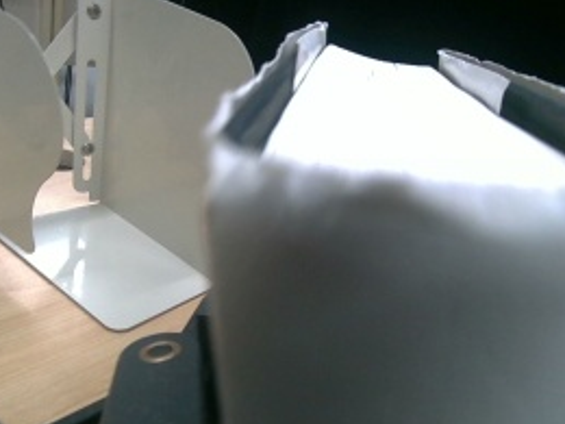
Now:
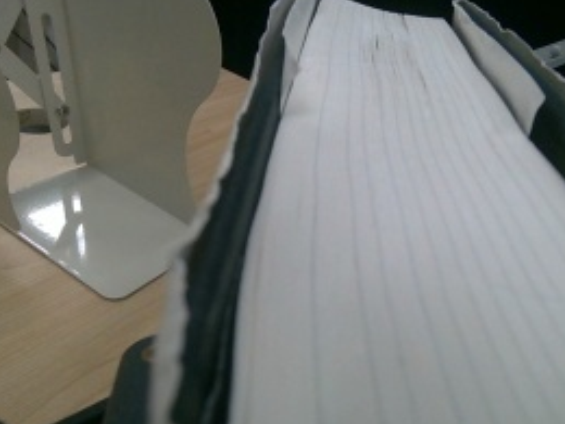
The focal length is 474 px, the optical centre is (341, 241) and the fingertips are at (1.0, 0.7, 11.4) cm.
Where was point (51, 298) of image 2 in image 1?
[53, 323]
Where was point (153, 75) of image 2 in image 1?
[183, 122]
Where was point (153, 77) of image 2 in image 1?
[183, 124]
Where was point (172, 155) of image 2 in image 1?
[188, 202]
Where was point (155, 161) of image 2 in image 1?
[170, 204]
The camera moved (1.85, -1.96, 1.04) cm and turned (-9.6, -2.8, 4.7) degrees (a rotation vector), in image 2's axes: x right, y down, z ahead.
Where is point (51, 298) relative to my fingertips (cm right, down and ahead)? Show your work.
In image 1: (53, 323)
Lens distortion: small
Corrected for the turn = (53, 323) rotated by (9.6, 2.8, -4.7) degrees = (93, 263)
Parallax in x = 93 - 51 = 42 px
Pixels from centre = 93 - 341 = -248 px
Depth = (focal length * move right - pixels from centre * move ahead) / parallax = (474 * 1.85 - (-248) * 1.04) / 42 = (876.9 - (-257.92)) / 42 = 1134.82 / 42 = 27.0 cm
Right of the camera: about -16.7 cm
Down from the camera: about 3.3 cm
Offset = (right, down, depth) - fingertips = (-16.7, 3.3, 27.0) - (1.0, 0.7, 11.4) = (-17.7, 2.6, 15.6) cm
Between the fingers? no
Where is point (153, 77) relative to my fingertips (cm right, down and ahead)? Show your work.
In image 1: (183, 124)
Lens distortion: small
Corrected for the turn = (183, 124) rotated by (9.6, 2.8, -4.7) degrees = (188, 51)
Parallax in x = 188 - 153 = 35 px
Pixels from centre = 188 - 341 = -153 px
Depth = (focal length * move right - pixels from centre * move ahead) / parallax = (474 * 1.85 - (-153) * 1.04) / 35 = (876.9 - (-159.12)) / 35 = 1036.02 / 35 = 29.6 cm
Right of the camera: about -11.9 cm
Down from the camera: about -10.4 cm
Offset = (right, down, depth) - fingertips = (-11.9, -10.4, 29.6) - (1.0, 0.7, 11.4) = (-12.9, -11.1, 18.2) cm
Between the fingers? no
